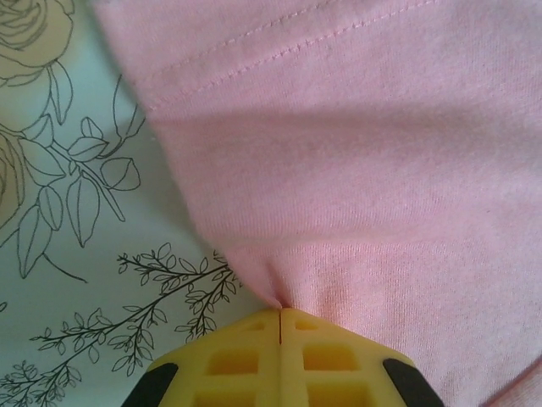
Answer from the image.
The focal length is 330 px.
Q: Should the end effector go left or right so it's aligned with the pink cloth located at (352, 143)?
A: Right
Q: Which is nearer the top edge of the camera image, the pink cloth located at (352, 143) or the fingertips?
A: The pink cloth located at (352, 143)
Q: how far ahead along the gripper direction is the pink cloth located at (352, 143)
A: 13 mm
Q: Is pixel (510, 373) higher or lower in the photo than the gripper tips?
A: Lower
